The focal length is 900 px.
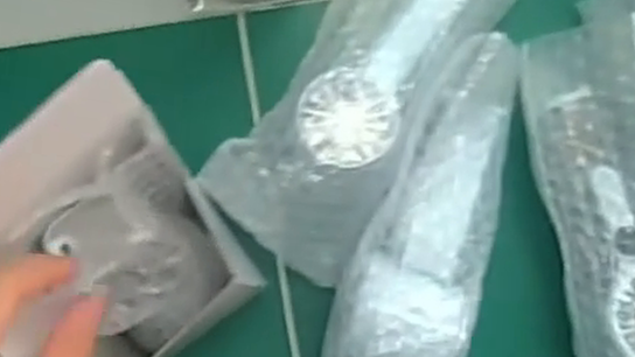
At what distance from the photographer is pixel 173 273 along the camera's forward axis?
13.18 inches

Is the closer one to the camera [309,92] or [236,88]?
[309,92]

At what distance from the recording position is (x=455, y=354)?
446 millimetres

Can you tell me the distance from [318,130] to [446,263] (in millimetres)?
92

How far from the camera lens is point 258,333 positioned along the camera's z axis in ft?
1.64

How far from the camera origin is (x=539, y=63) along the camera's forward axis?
0.47 m

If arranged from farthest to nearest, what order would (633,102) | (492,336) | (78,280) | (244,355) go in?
1. (492,336)
2. (244,355)
3. (633,102)
4. (78,280)

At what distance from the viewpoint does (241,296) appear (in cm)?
49.4

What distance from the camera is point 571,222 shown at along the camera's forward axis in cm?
46.1

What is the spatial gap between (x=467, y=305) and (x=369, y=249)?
0.06 meters

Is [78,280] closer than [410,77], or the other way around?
[78,280]

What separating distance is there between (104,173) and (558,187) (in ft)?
0.81

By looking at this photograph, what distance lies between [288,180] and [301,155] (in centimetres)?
1.4

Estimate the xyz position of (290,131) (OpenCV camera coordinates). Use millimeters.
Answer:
(-14, -24, 454)

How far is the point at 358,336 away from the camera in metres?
0.44

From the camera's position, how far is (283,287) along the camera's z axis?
503mm

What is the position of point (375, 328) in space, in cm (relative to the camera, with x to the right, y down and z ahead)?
(2.8, 7.2, 43.3)

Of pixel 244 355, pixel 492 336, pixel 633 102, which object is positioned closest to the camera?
pixel 633 102

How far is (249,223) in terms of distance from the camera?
466 millimetres

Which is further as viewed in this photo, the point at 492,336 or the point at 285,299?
the point at 492,336

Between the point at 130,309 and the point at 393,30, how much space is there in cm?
21.0

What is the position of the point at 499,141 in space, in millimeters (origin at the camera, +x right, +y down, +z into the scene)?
(98, -20, 485)

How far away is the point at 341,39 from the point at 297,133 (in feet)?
0.18
